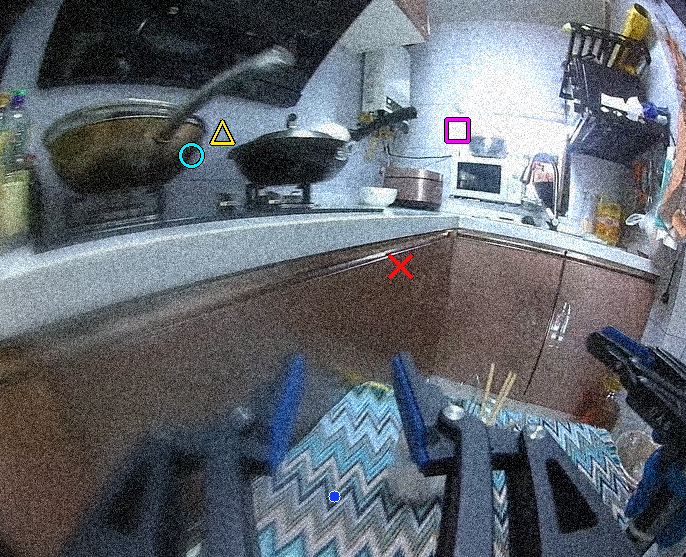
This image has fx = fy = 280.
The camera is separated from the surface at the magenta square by one thousand four hundred five millimetres.
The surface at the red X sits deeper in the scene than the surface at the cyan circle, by two hundred twelve millimetres.
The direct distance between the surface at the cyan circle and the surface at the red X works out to four hundred ninety-three millimetres.
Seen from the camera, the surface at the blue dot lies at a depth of three hundred four millimetres.
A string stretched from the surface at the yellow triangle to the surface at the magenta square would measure one thousand two hundred ninety-eight millimetres.
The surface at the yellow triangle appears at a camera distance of seven hundred fifty-eight millimetres.
